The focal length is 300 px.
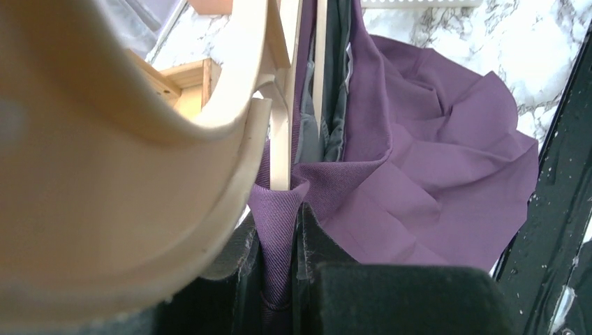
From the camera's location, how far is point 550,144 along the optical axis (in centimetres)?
38.3

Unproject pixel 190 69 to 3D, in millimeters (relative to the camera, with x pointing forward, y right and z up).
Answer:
(535, -192, 181)

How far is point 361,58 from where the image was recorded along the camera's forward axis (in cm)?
32.2

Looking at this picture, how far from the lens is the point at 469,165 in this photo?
387 millimetres

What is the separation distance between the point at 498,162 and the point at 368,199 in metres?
0.205

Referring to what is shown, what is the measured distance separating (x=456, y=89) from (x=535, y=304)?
0.287m

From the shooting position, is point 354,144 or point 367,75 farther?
point 367,75

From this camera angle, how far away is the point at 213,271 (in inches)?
2.66

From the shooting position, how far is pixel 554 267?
1.140ft

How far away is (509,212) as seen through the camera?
370 mm

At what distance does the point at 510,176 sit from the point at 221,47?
53.6cm

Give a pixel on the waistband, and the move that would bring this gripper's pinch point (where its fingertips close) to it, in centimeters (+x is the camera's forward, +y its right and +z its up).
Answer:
(283, 223), offset (-5.1, 0.2, 0.2)

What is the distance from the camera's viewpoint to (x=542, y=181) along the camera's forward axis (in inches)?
14.76

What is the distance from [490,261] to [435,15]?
0.377 m

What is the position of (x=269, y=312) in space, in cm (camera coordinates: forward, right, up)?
(9.7, -1.0, -4.6)

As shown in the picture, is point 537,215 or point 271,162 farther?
point 537,215

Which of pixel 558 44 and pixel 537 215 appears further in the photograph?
pixel 558 44

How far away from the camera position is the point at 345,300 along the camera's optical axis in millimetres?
32
